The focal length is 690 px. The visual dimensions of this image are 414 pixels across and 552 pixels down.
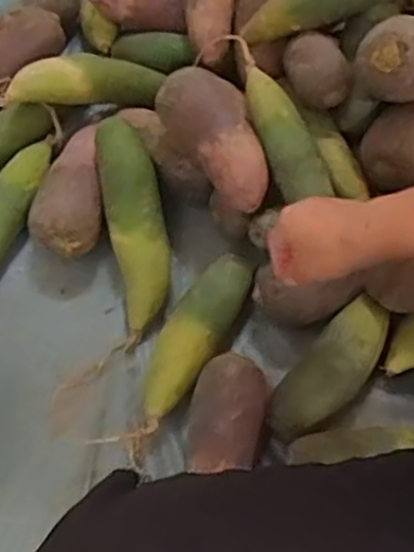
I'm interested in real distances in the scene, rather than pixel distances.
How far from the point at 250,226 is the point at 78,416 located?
0.27 metres

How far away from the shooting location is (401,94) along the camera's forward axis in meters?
0.68

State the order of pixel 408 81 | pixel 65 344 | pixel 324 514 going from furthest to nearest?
pixel 65 344
pixel 408 81
pixel 324 514

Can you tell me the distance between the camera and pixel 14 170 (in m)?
0.77

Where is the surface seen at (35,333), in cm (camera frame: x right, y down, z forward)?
(-18.9, 6.3, 75.3)

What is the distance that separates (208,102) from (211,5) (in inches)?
6.10

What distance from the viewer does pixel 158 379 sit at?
0.69 metres

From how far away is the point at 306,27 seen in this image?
0.76m

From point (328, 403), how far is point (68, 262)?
1.048 ft

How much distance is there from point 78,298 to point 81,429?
14.3 cm

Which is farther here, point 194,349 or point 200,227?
point 200,227

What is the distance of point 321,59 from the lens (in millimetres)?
721

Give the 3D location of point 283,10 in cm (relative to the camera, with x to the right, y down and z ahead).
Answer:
(8.1, -28.5, 75.0)

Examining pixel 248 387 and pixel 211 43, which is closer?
pixel 248 387

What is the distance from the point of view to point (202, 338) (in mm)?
696

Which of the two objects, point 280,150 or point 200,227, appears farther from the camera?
point 200,227

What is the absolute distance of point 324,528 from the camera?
32.9 centimetres

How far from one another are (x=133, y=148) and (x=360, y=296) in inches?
11.14

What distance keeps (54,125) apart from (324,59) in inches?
12.53

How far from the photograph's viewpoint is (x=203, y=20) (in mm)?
805

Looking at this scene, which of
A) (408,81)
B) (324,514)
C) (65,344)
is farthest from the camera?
(65,344)

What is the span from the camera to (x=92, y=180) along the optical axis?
0.75 metres

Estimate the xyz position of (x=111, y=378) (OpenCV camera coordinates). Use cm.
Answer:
(-10.2, 11.0, 73.6)
